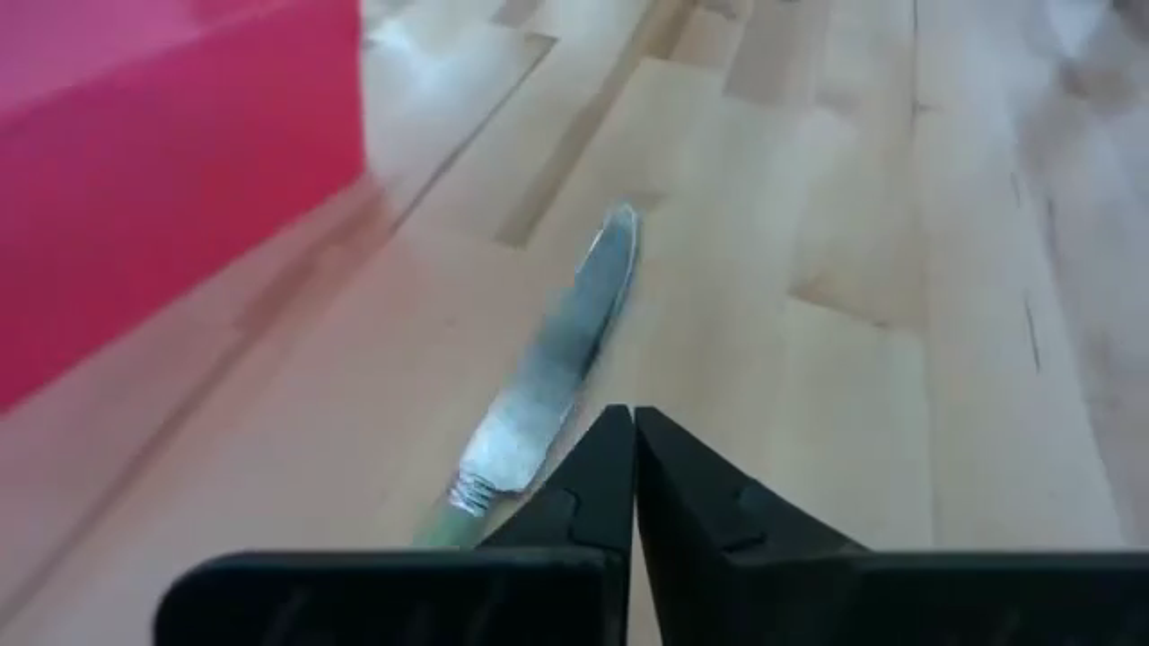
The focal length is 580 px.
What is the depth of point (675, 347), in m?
0.174
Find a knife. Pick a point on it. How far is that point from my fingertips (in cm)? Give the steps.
Where the fingertips would meet: at (633, 430), depth ≈ 11.0 cm
Knife: at (532, 404), depth ≈ 15.7 cm
Ahead = object depth - fingertip depth = 15.7 - 11.0 = 4.7 cm
Right of the fingertips ≈ -2.3 cm
Down from the fingertips ≈ 0.1 cm
Distance = sqrt(ahead^2 + right^2 + down^2) = sqrt(4.7^2 + (-2.3)^2 + 0.1^2) = 5.2 cm
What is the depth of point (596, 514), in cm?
6.5
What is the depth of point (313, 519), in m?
0.134
